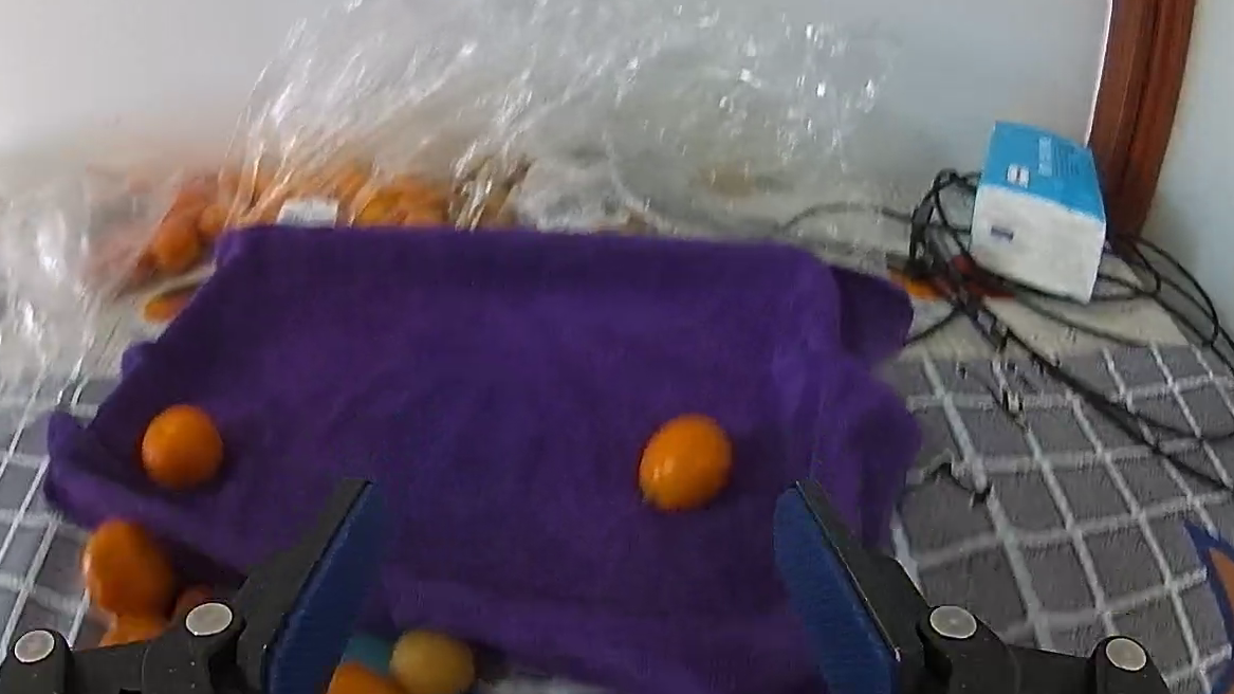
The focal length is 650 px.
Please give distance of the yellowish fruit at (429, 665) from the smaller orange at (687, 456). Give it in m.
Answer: 0.115
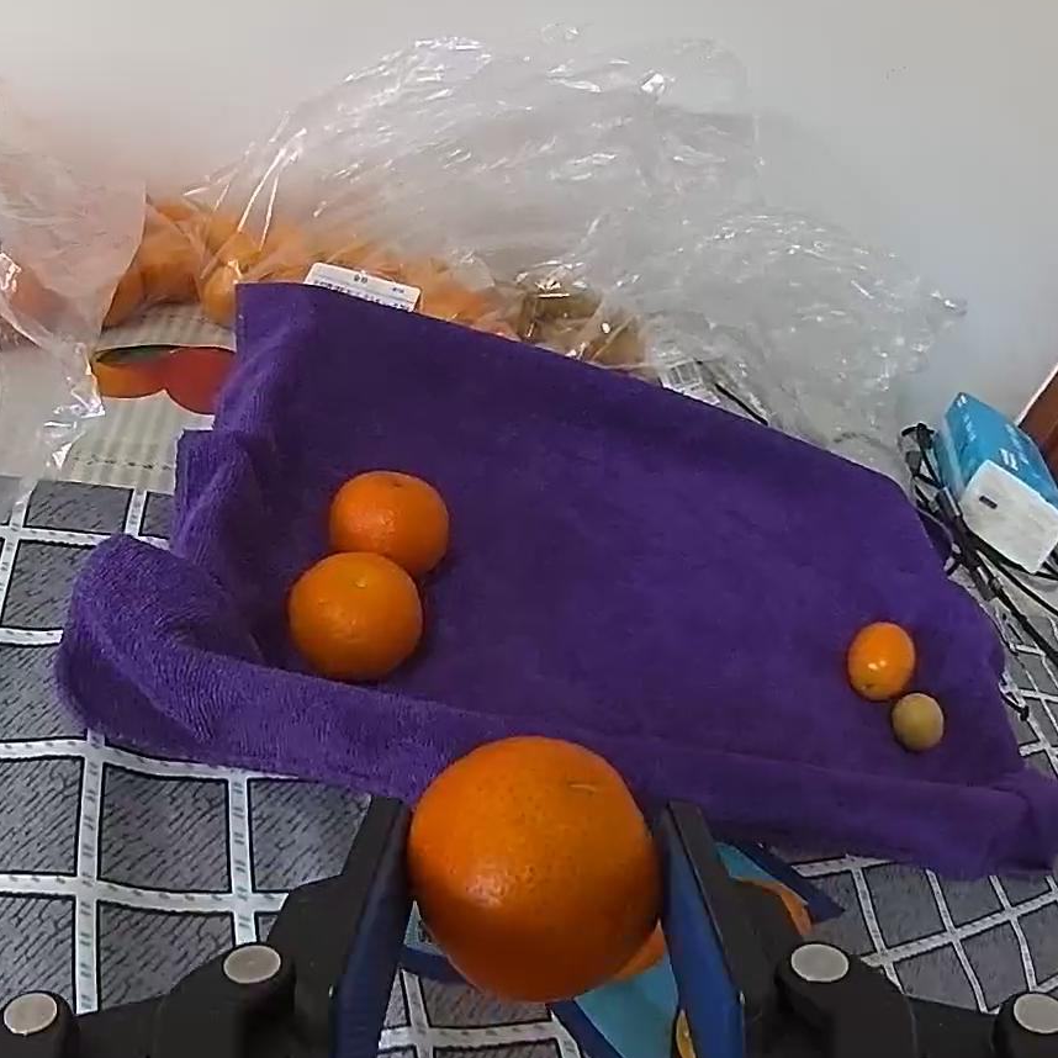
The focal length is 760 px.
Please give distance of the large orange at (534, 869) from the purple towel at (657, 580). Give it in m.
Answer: 0.224
